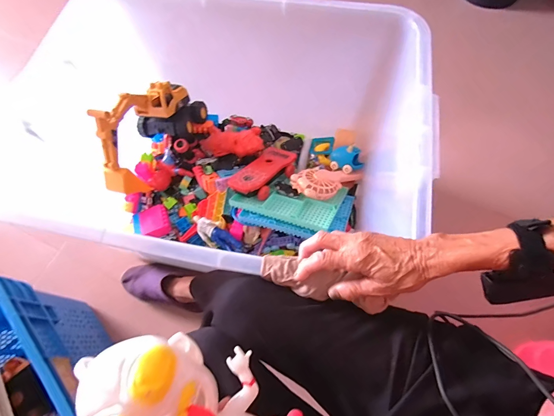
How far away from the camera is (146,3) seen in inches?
25.96

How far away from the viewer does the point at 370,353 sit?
0.362 m

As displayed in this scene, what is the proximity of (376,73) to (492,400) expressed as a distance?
2.052 feet

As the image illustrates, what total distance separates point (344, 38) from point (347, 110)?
19.6cm

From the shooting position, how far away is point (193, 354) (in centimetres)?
30.3

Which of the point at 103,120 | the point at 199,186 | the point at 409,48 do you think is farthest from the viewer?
the point at 199,186

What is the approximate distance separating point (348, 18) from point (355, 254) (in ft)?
1.575

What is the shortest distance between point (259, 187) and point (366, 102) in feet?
1.104

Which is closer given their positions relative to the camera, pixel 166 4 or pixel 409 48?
pixel 409 48

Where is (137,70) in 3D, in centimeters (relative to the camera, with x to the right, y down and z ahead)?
(-32.4, -31.9, 73.7)

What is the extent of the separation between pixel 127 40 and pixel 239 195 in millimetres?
419

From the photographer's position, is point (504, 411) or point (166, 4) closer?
point (504, 411)

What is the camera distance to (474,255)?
31.7 cm

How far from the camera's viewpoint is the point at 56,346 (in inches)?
22.42

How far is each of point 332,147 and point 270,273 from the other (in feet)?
1.850

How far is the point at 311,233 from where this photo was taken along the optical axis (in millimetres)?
685

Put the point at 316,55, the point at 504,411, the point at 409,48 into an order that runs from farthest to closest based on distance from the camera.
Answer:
the point at 316,55
the point at 409,48
the point at 504,411

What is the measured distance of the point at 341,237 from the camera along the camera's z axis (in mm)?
381

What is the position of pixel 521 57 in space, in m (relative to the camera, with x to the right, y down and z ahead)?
(0.858, -0.530, 1.111)

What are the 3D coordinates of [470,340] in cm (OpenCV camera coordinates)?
(21.8, 14.9, 35.7)

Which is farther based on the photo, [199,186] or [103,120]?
[199,186]

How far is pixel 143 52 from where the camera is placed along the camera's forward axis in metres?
0.730

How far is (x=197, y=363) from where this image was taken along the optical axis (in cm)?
30.0
